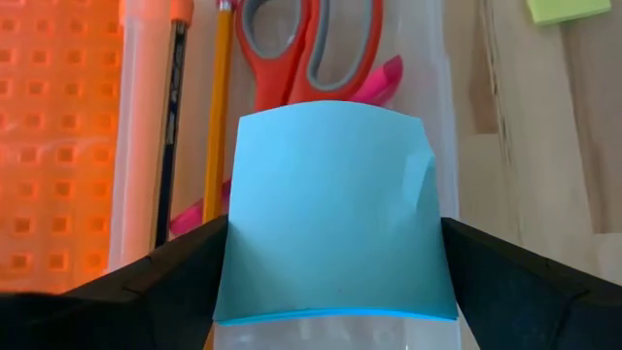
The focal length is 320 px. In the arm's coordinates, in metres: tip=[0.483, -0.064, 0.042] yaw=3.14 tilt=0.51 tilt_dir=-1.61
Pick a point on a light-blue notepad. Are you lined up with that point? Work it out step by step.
Light-blue notepad: at (335, 253)
Spot straight below the gripper: (342, 233)
Gap right in the image ≈ -0.004 m
Gap up in the image ≈ -0.005 m
Image right, in the arm's axes = (cos(yaw), sin(yaw)) = (cos(3.14), sin(3.14)) = (-1.000, 0.002)
Image up, in the arm's axes = (-sin(yaw), cos(yaw)) = (-0.002, -1.000)
Move = gap right × image right + gap up × image up = -0.004 × (-1.000, 0.002) + (-0.005) × (-0.002, -1.000) = (0.004, 0.005) m
New position = tip + move = (0.483, -0.064) + (0.004, 0.005) = (0.487, -0.059) m
Distance to move = √(0.004² + 0.005²) = 0.006 m
Lined up (within 0.02 m)? 0.006 < 0.02, so yes
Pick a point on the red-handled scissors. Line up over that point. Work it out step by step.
Red-handled scissors: at (286, 69)
Spot straight below the gripper: (342, 233)
Gap right in the image ≈ -0.022 m
Gap up in the image ≈ 0.075 m
Image right, in the arm's axes = (cos(yaw), sin(yaw)) = (cos(3.14), sin(3.14)) = (-1.000, 0.002)
Image up, in the arm's axes = (-sin(yaw), cos(yaw)) = (-0.002, -1.000)
Move = gap right × image right + gap up × image up = -0.022 × (-1.000, 0.002) + 0.075 × (-0.002, -1.000) = (0.022, -0.075) m
New position = tip + move = (0.483, -0.064) + (0.022, -0.075) = (0.505, -0.139) m
Distance to move = √(0.022² + (-0.075)²) = 0.078 m
Lined up to begin with (within 0.02 m)? 0.078 ≥ 0.02, so no
